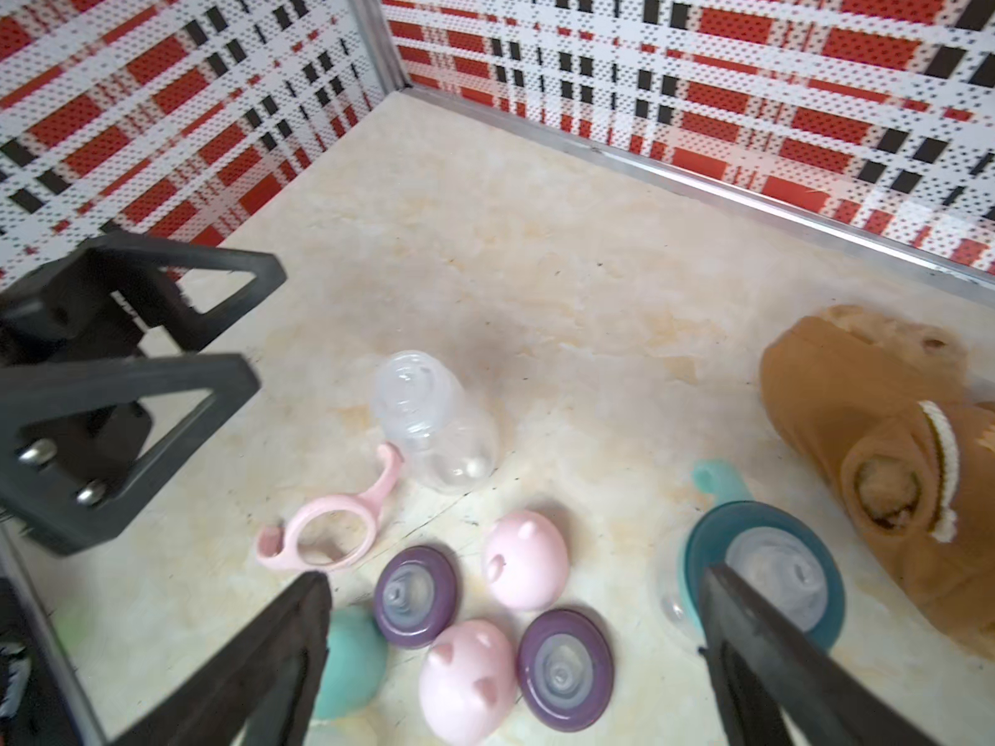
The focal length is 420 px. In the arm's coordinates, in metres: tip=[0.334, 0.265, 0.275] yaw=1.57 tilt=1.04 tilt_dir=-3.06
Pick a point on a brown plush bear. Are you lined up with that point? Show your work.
Brown plush bear: pixel (971, 519)
Going straight down, the gripper lands at: (557, 638)
Gap right in the picture ≈ 0.234 m
Gap up in the picture ≈ 0.050 m
Picture right, in the arm's axes = (cos(yaw), sin(yaw)) = (cos(1.57), sin(1.57)) = (0.001, 1.000)
Picture up, in the arm's axes = (-sin(yaw), cos(yaw)) = (-1.000, 0.001)
Move = gap right × picture right + gap up × picture up = 0.234 × (0.001, 1.000) + 0.050 × (-1.000, 0.001) = (-0.050, 0.234) m
Goal = tip + move = (0.334, 0.265) + (-0.050, 0.234) = (0.284, 0.499) m
Length of the move = √((-0.050)² + 0.234²) = 0.239 m
Lined up (within 0.02 m)? 0.239 ≥ 0.02, so no
